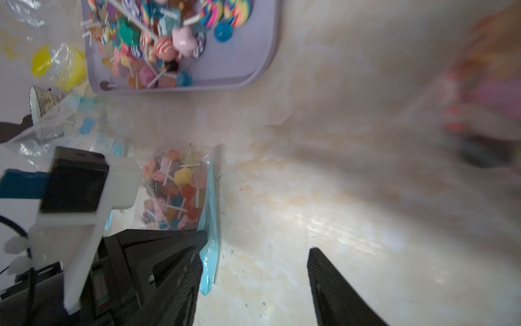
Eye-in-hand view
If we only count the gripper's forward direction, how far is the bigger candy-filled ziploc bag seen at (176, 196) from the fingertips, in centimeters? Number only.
11.7
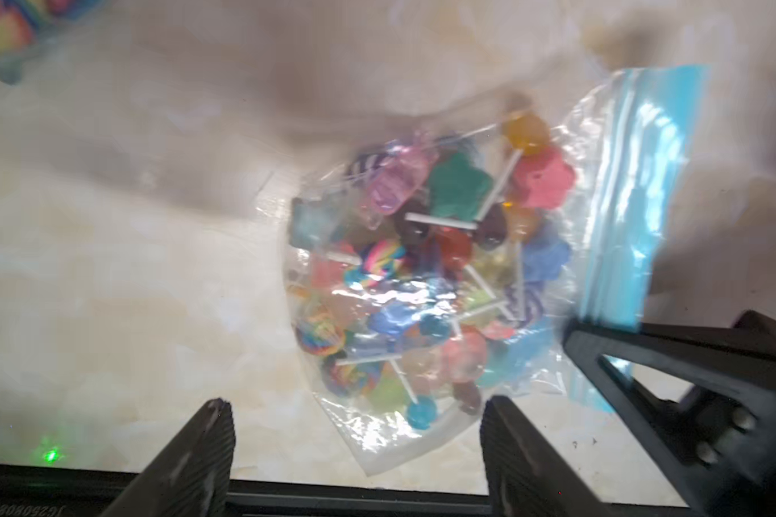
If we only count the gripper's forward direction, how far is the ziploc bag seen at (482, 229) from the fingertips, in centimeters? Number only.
5.6
